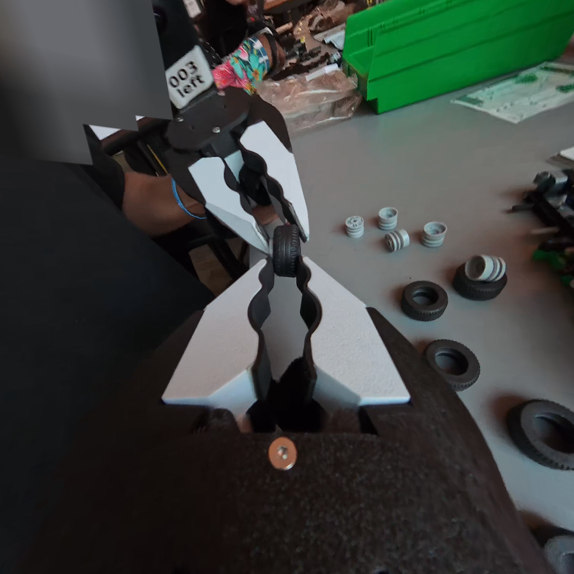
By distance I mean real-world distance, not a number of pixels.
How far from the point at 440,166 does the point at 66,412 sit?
40.5cm

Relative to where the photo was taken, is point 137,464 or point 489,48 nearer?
point 137,464

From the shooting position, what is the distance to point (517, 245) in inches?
7.68

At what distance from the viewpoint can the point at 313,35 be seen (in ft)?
3.553

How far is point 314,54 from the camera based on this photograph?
33.44 inches

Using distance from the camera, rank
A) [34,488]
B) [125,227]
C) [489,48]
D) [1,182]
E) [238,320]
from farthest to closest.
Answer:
[489,48]
[125,227]
[1,182]
[34,488]
[238,320]

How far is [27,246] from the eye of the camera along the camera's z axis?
0.166 meters

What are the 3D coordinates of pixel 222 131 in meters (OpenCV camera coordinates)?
(-0.049, -0.118, 0.183)

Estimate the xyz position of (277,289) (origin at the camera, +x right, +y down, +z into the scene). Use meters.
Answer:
(-0.009, 0.002, 0.234)

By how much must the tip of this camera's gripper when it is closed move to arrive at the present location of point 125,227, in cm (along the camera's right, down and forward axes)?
(-16.5, -4.6, 9.6)

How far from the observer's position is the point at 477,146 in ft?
0.931

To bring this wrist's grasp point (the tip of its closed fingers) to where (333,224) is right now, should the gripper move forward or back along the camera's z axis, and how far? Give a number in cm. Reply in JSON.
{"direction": "forward", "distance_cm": 11.7}

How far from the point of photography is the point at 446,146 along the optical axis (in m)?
0.299

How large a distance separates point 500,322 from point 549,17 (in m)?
0.461

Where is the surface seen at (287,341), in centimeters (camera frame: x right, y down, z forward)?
(0.0, 4.5, 19.9)

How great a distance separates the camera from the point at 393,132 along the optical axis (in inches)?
13.95

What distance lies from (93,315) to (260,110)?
0.203 metres

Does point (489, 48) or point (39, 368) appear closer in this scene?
point (39, 368)

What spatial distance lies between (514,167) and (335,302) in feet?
0.953

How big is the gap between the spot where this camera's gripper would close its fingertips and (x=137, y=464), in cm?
11.9

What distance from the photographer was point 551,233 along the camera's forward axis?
0.191m

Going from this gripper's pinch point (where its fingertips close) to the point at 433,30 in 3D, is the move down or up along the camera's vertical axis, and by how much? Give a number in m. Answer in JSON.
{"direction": "up", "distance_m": 0.327}

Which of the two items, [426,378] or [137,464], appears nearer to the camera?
[137,464]

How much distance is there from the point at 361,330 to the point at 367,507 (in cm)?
5.0

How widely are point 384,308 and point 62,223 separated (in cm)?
26.5

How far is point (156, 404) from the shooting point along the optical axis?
6.3 cm

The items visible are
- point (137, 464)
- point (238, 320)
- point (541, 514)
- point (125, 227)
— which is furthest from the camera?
point (125, 227)
